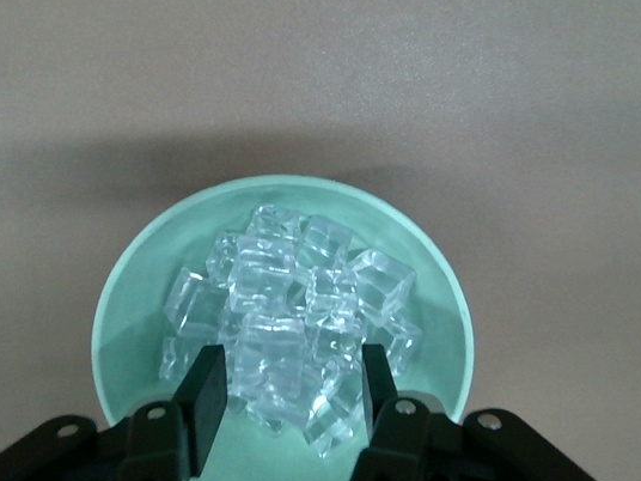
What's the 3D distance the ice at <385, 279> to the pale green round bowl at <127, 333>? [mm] 102 mm
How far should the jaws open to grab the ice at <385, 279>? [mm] 27 mm
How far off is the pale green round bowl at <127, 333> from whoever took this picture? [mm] 175 mm
